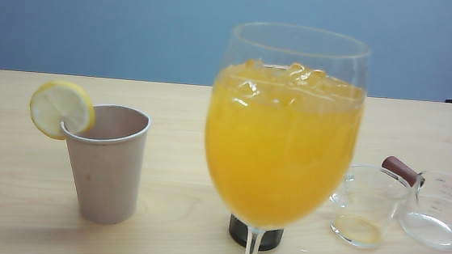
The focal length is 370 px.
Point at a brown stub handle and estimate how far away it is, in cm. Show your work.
Position in the image: (391, 162)
Endpoints: (384, 159), (419, 182)
Size in pixels = sqrt((419 - 384)**2 + (182 - 159)**2) = 42 px
Physical size ~ 4.4 cm
Distance = focal length * physical size / size in pixels = 370 * 4.4 / 42 = 38.8 cm
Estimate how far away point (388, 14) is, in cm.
123.7
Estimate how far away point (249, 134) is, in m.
0.16
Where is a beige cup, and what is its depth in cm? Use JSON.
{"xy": [106, 153], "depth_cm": 29.6}
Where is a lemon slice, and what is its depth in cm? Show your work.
Position in the image: (59, 100)
Endpoints: (31, 119), (89, 98)
Size in pixels = sqrt((89 - 31)**2 + (119 - 98)**2) = 62 px
Physical size ~ 5.3 cm
Distance = focal length * physical size / size in pixels = 370 * 5.3 / 62 = 31.6 cm
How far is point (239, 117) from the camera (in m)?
0.16
